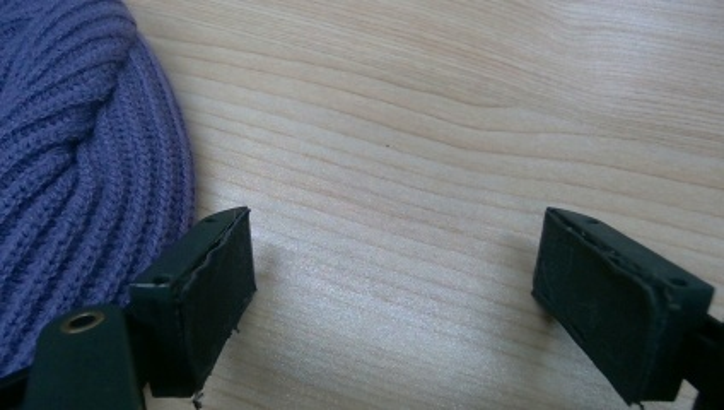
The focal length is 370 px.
> How far away from the viewer does the spot at pixel <560, 316> sit?
8.3 centimeters.
> Tell me how far into the scene the spot at pixel <607, 310> sits, measured from the camera.
6.7 centimeters.
> Report the depth value at the knit located at <77, 161>.
9.6 centimeters.
> Which object lies further away from the lens, the spot at pixel <460, 140> or the spot at pixel <43, 147>?
The spot at pixel <460, 140>.
> In this picture, how far from the camera is the spot at pixel <456, 361>?
9.3 centimeters.
> what depth is the spot at pixel <721, 128> at
12.2 centimeters.
